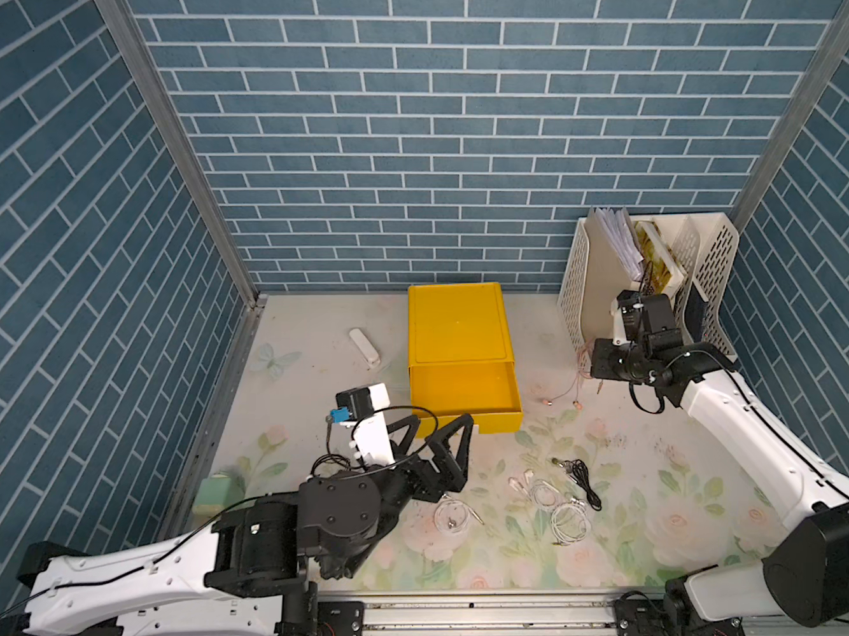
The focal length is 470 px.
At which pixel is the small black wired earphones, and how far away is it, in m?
(576, 469), 0.922 m
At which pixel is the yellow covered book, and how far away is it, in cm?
(663, 273), 91.2 cm
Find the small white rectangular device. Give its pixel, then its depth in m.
(368, 350), 1.083 m
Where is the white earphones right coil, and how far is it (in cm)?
(570, 521), 85.8 cm
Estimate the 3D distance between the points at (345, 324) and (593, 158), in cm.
69.0
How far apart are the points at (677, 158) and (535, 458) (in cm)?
69.1
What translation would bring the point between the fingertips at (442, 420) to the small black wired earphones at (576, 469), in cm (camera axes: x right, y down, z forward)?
25.4, 15.5, 33.3
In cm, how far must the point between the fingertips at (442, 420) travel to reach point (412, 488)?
10.4
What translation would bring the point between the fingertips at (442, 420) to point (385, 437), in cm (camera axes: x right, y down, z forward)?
-5.8, 0.1, -9.4
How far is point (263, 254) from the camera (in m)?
1.175
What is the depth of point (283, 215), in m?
1.086
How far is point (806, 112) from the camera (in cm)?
88.1
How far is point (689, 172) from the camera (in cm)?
100.5
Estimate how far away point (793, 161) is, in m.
0.927
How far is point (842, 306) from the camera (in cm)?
80.6
